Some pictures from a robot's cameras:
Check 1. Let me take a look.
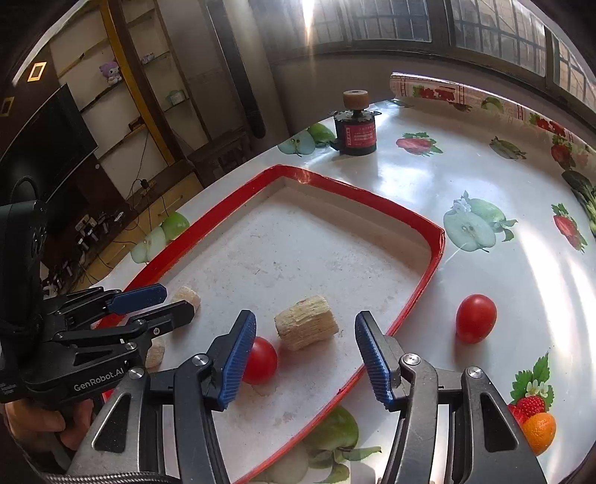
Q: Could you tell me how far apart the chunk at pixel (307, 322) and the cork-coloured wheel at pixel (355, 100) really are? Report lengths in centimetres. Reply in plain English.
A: Close to 27 cm.
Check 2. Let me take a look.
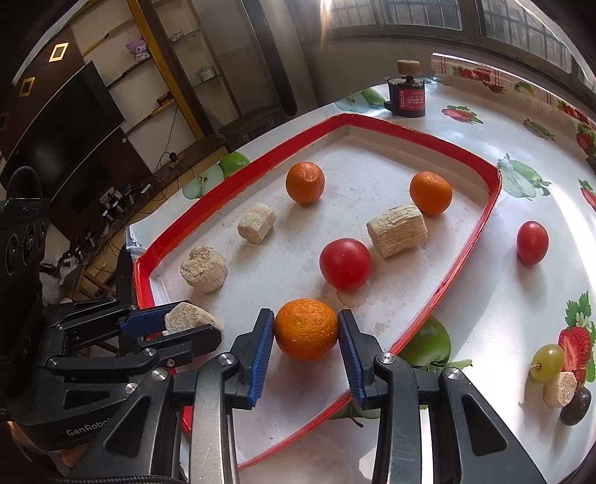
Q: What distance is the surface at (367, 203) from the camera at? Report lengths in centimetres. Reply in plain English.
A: Depth: 19 cm.
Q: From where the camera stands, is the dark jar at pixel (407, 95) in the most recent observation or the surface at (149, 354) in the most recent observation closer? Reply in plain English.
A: That's the surface at (149, 354) in the most recent observation.
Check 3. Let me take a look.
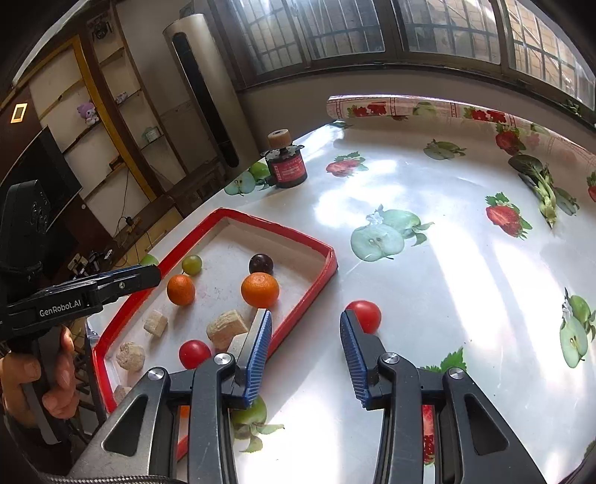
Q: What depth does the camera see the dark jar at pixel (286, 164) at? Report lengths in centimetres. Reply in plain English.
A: About 33 cm from the camera.
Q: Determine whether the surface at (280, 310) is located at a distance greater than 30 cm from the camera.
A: No
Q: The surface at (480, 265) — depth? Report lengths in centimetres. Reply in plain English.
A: I'd say 18 cm.
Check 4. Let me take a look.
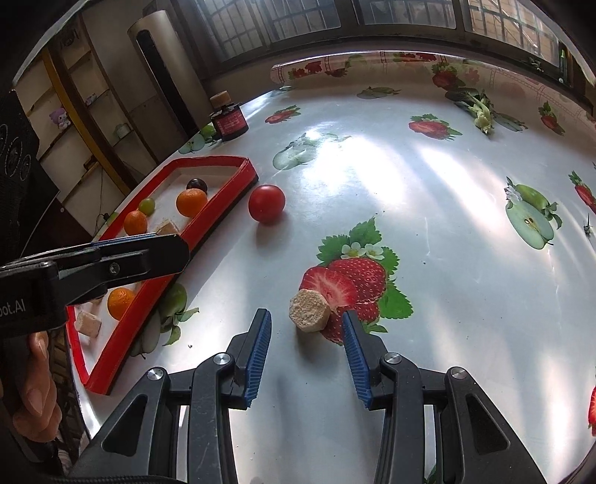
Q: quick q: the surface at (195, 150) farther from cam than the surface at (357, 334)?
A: Yes
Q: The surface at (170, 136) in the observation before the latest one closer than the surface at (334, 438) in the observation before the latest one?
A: No
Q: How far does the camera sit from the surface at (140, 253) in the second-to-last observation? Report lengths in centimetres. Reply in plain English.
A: Around 142 cm.
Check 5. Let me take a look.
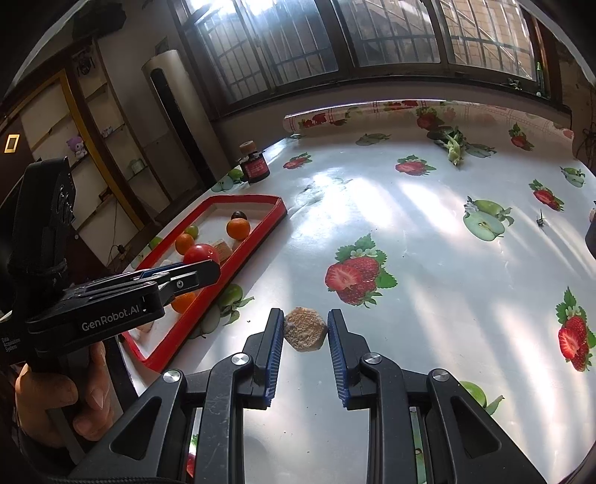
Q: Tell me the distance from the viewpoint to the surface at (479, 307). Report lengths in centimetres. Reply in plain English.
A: I'd say 16 cm.
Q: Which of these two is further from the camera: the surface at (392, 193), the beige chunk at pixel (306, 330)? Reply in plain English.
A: The surface at (392, 193) is deeper.
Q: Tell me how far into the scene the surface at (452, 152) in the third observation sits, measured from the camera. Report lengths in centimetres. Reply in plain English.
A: Close to 33 cm.
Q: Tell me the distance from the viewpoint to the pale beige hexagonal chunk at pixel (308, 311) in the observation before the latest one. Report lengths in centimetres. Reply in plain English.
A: Depth: 13 cm.
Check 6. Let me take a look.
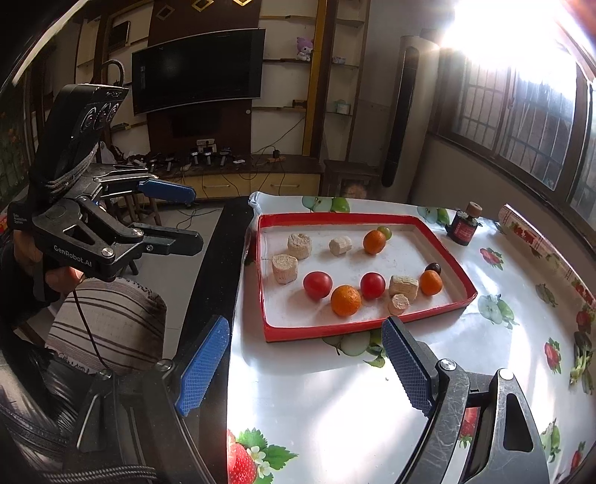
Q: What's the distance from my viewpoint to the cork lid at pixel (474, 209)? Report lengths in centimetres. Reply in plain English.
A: It's roughly 36 cm from the lens.
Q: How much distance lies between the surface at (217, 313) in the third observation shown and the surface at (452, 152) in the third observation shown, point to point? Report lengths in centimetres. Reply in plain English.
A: They're about 46 cm apart.
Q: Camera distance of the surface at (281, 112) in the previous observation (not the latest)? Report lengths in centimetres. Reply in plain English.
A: The camera is 148 cm from the surface at (281, 112) in the previous observation (not the latest).
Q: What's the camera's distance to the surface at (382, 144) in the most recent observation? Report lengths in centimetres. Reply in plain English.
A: 191 cm or so.
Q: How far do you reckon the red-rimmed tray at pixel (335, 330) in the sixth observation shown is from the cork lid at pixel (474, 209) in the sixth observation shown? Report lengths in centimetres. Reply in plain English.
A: Estimated: 38 cm.
